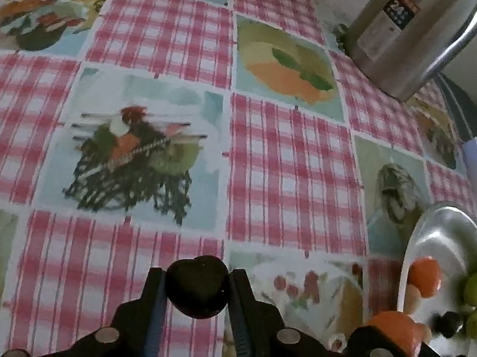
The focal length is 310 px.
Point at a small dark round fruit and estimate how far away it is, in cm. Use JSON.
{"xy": [197, 285], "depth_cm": 11.3}
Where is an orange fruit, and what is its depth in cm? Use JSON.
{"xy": [424, 276], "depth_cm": 19.5}
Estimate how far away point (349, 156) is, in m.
0.25
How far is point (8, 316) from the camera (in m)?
0.14
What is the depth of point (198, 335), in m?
0.17
